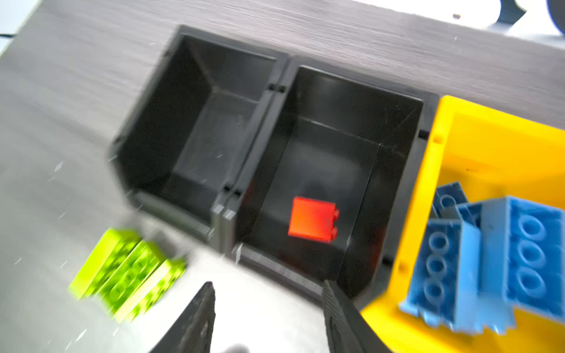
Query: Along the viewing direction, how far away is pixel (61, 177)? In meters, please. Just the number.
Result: 0.279
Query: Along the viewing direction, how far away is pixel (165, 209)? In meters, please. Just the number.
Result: 0.195
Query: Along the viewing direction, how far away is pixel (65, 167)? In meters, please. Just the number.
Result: 0.283
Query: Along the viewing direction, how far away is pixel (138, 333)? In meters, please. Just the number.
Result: 0.216
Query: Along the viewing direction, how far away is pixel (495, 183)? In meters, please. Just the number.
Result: 0.197
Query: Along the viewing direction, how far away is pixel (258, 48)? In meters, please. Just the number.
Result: 0.183
